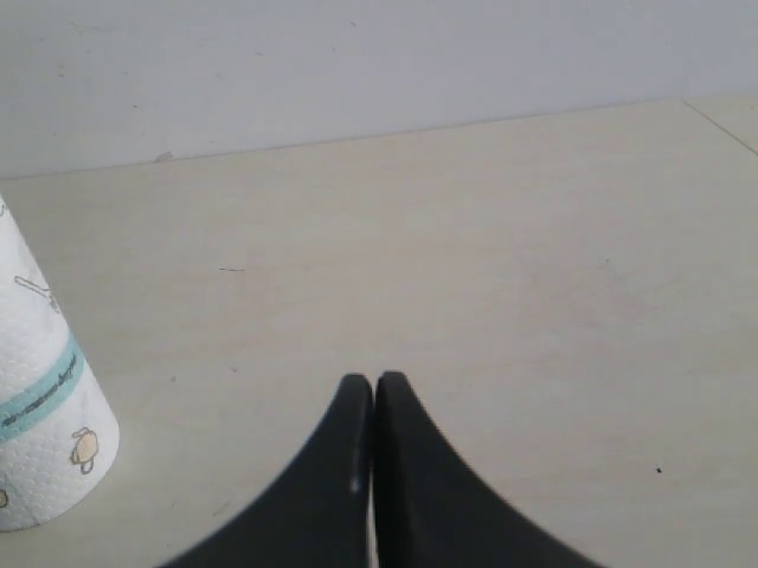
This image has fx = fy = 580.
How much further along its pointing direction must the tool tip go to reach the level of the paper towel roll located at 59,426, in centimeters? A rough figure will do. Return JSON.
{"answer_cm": 15}

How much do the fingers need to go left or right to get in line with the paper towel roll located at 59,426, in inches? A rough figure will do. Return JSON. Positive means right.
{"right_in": -6}

